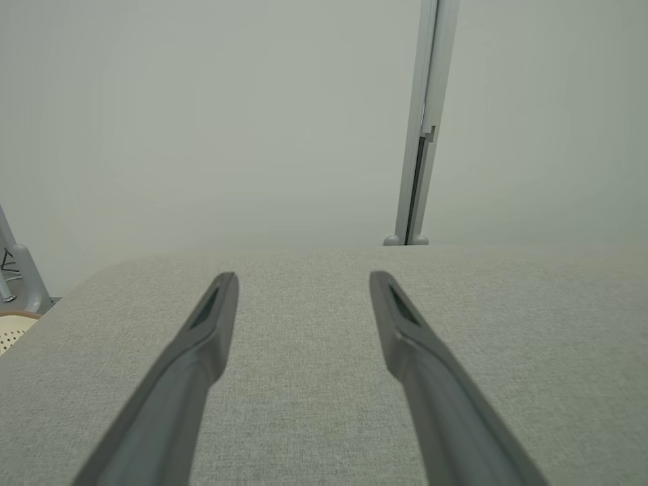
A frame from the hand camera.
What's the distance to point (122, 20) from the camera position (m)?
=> 0.621
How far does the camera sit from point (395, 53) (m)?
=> 0.685
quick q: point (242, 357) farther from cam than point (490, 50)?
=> no
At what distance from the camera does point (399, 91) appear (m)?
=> 0.717
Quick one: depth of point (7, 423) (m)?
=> 0.235
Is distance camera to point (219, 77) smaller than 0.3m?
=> no
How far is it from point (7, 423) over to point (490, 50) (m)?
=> 0.916
